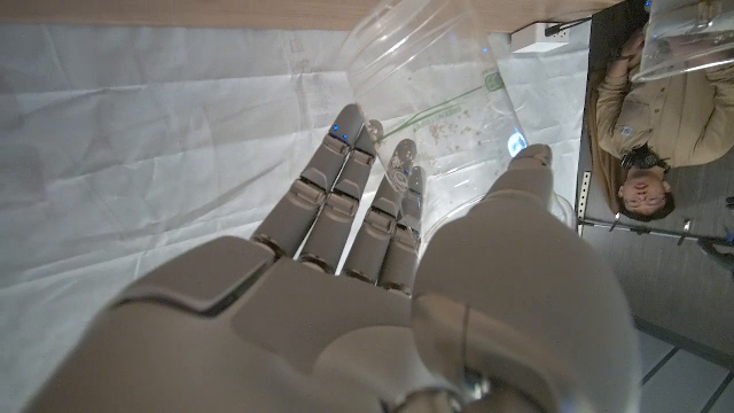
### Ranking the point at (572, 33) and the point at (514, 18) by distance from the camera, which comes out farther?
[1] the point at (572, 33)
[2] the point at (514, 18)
1

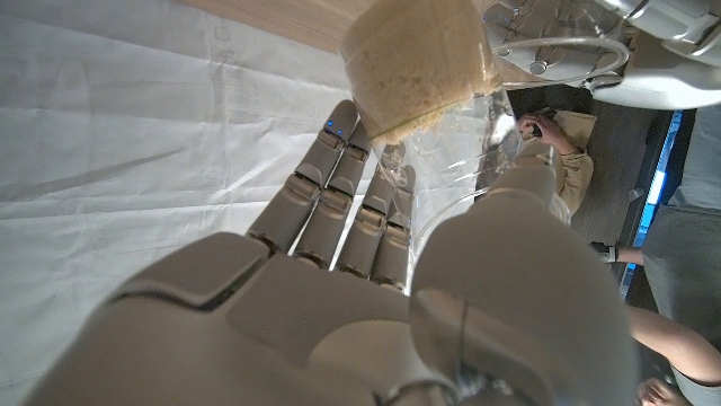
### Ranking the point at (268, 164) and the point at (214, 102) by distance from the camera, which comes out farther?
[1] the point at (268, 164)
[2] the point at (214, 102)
1

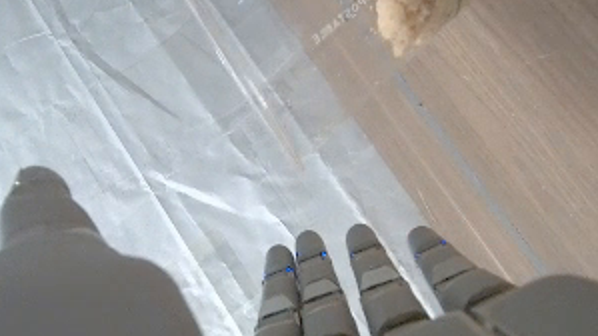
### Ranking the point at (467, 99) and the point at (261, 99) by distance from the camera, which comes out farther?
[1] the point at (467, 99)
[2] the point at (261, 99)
2

